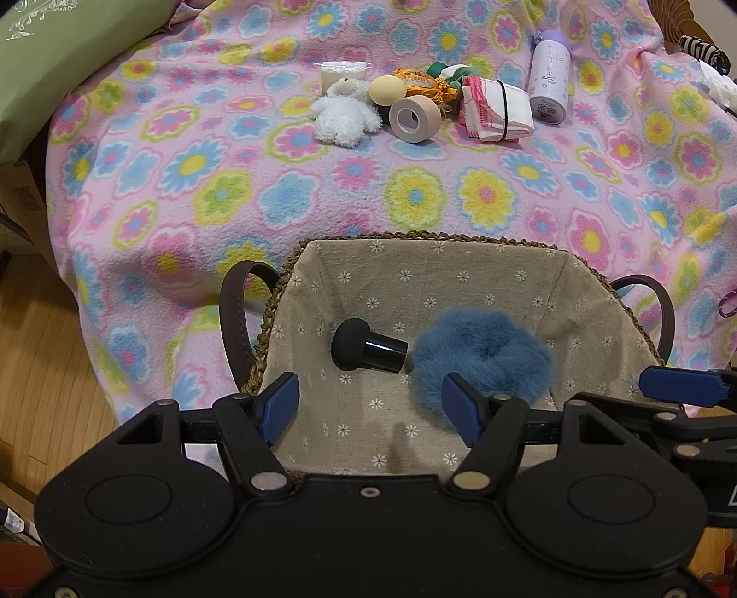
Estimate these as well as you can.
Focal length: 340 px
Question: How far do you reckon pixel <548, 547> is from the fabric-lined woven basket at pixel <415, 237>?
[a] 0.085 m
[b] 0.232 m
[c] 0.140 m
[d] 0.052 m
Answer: b

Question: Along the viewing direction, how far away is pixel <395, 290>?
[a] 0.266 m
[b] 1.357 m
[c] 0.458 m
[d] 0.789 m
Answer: a

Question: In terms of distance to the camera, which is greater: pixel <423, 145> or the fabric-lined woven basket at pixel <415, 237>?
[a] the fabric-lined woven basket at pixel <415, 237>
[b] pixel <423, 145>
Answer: b

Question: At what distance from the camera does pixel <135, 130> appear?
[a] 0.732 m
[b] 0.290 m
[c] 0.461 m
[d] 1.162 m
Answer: b

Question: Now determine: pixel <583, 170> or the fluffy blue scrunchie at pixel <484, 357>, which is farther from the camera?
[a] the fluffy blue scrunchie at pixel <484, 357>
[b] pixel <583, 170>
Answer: b

